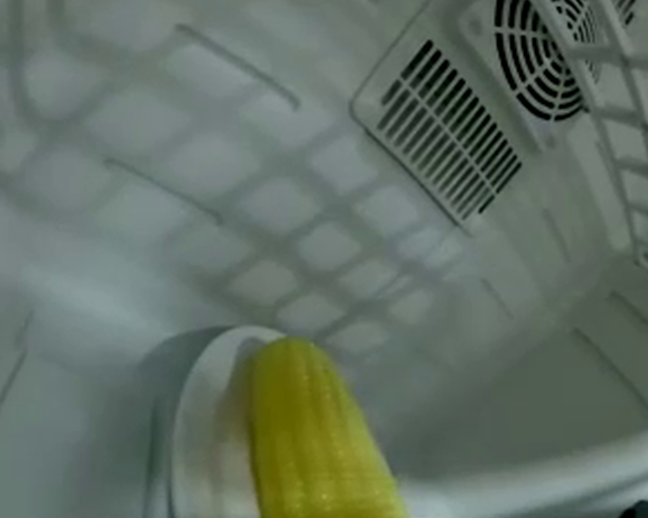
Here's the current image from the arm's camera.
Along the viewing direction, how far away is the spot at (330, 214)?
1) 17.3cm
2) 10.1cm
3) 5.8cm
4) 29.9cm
1)
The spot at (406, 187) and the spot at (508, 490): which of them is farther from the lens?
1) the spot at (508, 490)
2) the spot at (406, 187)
1)
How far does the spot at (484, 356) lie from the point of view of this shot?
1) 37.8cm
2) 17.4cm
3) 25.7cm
3)
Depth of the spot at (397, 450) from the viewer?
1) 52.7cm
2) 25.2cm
2)
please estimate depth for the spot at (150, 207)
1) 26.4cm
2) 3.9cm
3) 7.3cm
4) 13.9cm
4)
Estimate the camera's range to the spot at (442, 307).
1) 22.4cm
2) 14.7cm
1)
